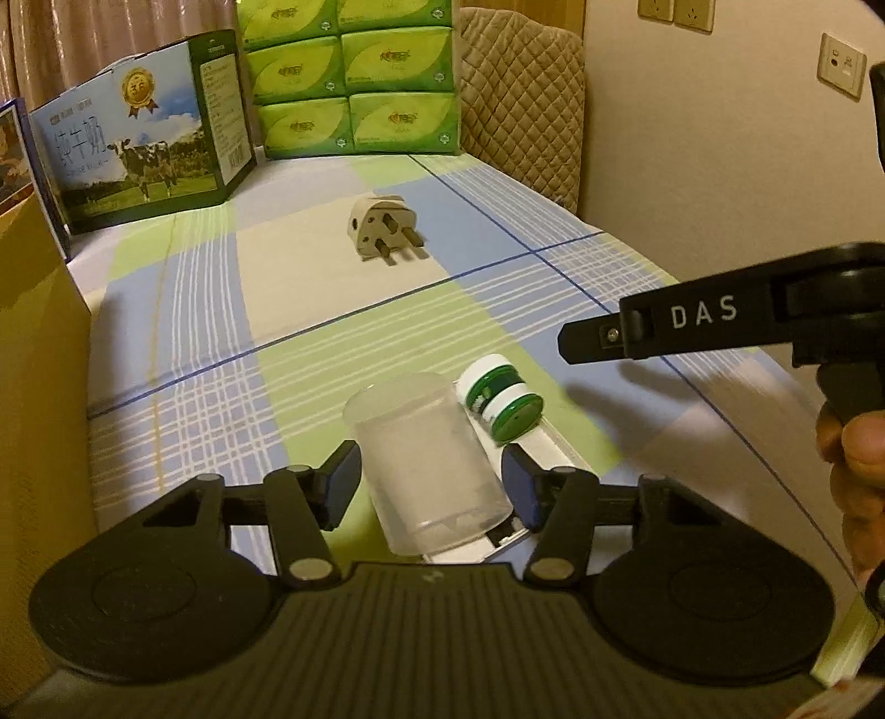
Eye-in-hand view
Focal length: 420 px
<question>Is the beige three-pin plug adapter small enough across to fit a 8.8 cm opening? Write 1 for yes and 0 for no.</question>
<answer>1</answer>
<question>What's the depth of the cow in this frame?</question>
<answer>33.7 cm</answer>
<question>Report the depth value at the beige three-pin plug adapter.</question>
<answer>30.3 cm</answer>
